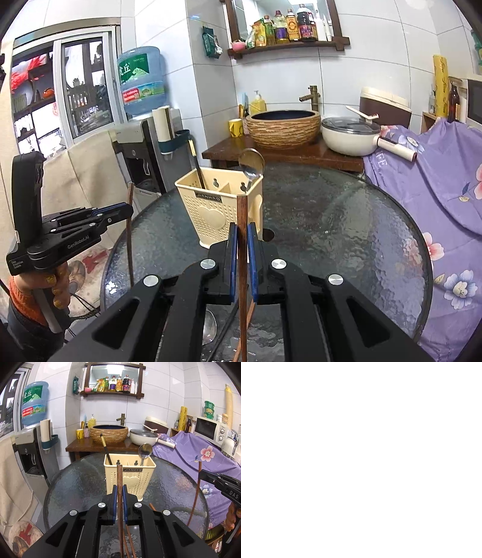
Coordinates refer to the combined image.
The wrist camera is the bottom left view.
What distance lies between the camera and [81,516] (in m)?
0.07

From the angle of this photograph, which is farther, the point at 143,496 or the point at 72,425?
the point at 72,425

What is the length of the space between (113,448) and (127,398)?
71.0 centimetres

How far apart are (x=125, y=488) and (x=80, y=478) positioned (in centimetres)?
35.6

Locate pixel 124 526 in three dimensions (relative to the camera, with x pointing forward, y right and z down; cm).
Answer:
(23.0, 1.3, 18.7)

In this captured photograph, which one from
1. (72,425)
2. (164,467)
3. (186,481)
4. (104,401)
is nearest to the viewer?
(186,481)

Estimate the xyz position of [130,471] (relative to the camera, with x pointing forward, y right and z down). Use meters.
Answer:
(0.243, 0.028, 0.023)

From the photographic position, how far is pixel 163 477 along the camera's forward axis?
18.18 inches

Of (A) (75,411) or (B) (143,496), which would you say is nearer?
(B) (143,496)

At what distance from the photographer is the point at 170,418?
1.09 m

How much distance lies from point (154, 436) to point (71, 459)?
0.85m

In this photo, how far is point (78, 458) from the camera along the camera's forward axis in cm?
81.2

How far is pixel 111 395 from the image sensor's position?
905mm

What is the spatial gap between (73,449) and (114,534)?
0.74 m

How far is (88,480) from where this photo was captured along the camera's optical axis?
0.40 m

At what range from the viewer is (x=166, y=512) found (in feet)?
0.21

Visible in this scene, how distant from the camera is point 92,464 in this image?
1.715 ft
